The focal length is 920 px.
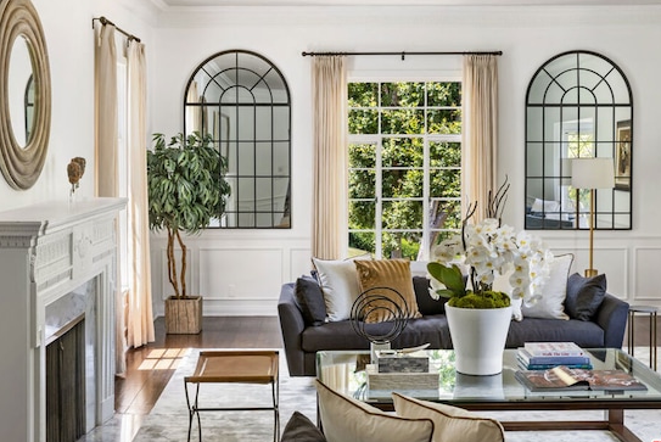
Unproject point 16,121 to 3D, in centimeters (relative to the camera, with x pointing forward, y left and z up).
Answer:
(472, 163, 52)

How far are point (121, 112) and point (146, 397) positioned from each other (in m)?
2.57

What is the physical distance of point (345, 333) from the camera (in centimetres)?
600

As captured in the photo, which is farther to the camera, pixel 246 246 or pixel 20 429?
pixel 246 246

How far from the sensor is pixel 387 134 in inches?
361

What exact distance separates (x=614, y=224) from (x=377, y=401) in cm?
587

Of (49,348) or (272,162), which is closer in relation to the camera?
(49,348)

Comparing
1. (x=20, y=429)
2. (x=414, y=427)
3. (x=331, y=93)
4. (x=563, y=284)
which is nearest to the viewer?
(x=414, y=427)

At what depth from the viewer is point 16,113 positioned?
186 inches

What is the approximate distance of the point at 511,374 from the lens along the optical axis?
4448mm

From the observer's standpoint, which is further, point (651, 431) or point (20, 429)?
point (651, 431)

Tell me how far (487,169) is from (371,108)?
129cm

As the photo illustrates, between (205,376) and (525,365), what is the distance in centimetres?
158

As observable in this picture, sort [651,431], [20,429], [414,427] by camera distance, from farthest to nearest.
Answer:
[651,431]
[20,429]
[414,427]

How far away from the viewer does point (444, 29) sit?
29.6ft

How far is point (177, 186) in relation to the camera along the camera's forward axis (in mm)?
7988

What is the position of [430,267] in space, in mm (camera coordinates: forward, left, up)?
(4500, -489, -227)

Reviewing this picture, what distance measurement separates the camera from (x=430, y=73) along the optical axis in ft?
29.6

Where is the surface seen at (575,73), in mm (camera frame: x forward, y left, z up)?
(9077, -2414, 1453)

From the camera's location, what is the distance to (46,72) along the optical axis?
523cm

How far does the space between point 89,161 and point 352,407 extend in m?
4.21

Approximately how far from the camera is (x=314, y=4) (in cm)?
875

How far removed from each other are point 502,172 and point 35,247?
5983 millimetres
